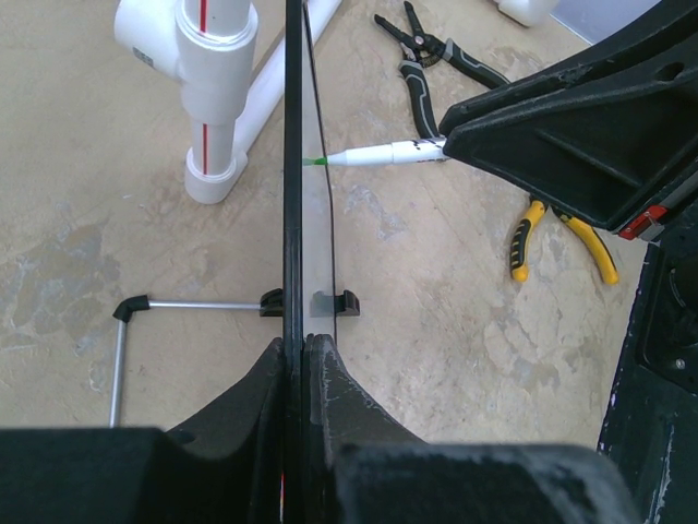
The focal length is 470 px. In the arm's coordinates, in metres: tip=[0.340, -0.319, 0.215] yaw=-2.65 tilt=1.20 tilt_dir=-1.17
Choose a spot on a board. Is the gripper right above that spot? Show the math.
Board: pixel (293, 165)
Going straight down, the gripper lands at: (251, 392)
Error right in the picture ≈ -0.008 m (as if seen from straight overhead; perspective puts the point's pixel right of the landing spot)
Error up in the picture ≈ 0.052 m
Picture right, in the arm's axes = (cos(yaw), sin(yaw)) = (cos(-2.65), sin(-2.65)) = (-0.882, -0.472)
Picture up, in the arm's axes = (-sin(yaw), cos(yaw)) = (0.472, -0.882)
Move = error right × picture right + error up × picture up = -0.008 × (-0.882, -0.472) + 0.052 × (0.472, -0.882) = (0.032, -0.042) m
New position = tip + move = (0.340, -0.319) + (0.032, -0.042) = (0.372, -0.361) m
Length of the move = √(0.032² + (-0.042)²) = 0.053 m
Lined up (within 0.02 m)? 0.053 ≥ 0.02, so no
